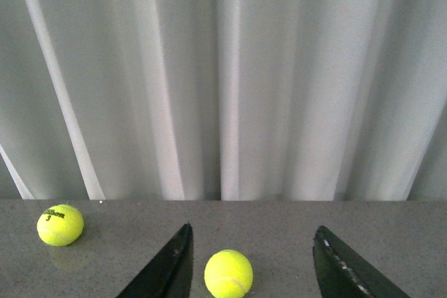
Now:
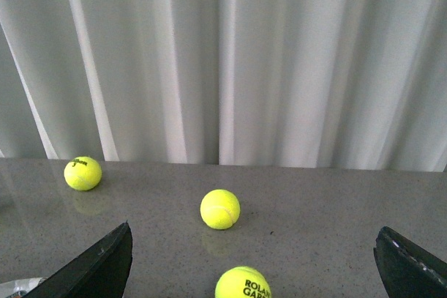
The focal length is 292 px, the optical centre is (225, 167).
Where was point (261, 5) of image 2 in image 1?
[270, 19]
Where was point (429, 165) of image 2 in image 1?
out of view
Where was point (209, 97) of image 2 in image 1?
[208, 126]
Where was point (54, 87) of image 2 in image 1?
[23, 120]
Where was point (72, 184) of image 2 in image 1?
[47, 241]
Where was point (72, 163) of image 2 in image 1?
[46, 216]
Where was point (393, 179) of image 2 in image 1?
[423, 212]
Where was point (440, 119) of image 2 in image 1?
out of view
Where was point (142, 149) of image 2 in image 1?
[132, 183]
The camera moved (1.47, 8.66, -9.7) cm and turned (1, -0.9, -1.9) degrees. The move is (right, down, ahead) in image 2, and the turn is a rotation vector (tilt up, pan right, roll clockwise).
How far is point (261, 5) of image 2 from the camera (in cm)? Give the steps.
Match in image 1: (270, 19)
Lens distortion: small
With the camera's turn undone = (270, 19) rotated by (-1, 0.9, 1.9) degrees = (279, 27)
Shift in y = 27 - 5 = 22 px
Pixels from centre = 27 - 167 = -140 px
Depth = (focal length · move down - pixels from centre · move ahead) / shift = (292 · 8.66 - (-140) · (-9.7)) / 22 = (2528.72 - 1358) / 22 = 1170.72 / 22 = 53.2 cm
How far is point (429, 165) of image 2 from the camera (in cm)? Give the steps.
Match in image 1: out of view, so can't triangulate
Depth by eye ≈ 68.7 cm
